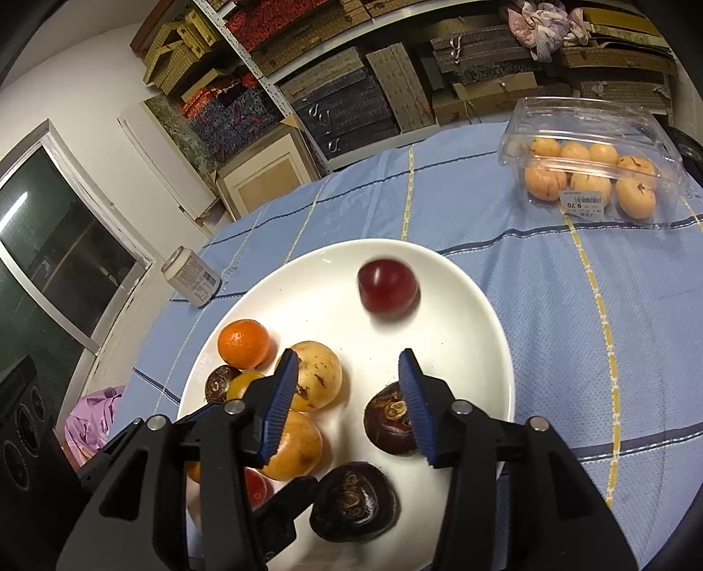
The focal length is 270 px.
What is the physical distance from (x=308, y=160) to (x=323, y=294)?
1072mm

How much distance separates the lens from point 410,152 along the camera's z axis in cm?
35.5

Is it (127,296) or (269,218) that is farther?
(127,296)

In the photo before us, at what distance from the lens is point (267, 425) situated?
0.073 m

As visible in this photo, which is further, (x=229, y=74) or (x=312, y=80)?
(x=229, y=74)

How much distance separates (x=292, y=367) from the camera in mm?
111

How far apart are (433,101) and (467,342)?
4.038ft

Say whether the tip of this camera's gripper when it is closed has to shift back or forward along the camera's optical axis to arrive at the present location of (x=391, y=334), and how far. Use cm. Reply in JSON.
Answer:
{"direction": "forward", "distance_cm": 5.2}

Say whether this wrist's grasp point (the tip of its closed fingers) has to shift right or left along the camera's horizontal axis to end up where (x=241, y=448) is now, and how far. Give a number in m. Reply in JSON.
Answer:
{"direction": "left", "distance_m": 0.031}

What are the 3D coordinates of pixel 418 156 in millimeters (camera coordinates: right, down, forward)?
(100, -187, 339)

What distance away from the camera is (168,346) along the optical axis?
37.0 centimetres

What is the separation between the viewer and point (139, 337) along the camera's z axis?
3.351 ft

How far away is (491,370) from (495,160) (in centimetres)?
26.0

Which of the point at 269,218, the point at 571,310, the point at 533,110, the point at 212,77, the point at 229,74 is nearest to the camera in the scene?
the point at 571,310

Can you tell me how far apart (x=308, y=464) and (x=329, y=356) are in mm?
66

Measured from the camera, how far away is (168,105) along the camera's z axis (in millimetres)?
1050

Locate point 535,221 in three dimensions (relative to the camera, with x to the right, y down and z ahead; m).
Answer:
(0.157, -0.057, 0.180)

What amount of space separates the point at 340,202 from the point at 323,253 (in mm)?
160

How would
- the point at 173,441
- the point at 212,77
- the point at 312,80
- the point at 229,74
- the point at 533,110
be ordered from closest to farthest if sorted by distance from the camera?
1. the point at 173,441
2. the point at 533,110
3. the point at 312,80
4. the point at 212,77
5. the point at 229,74

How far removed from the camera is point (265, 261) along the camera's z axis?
1.210ft

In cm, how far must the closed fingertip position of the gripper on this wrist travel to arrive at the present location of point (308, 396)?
3.6

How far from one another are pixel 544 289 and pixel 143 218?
1.538m

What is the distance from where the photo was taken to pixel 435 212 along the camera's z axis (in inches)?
9.93

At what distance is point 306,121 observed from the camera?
3.492ft

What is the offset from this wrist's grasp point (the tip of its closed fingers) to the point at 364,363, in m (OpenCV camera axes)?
(0.010, 0.014, 0.049)

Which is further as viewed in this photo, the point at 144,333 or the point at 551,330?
the point at 144,333

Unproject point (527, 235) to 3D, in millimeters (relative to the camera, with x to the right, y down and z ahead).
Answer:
(144, -43, 177)
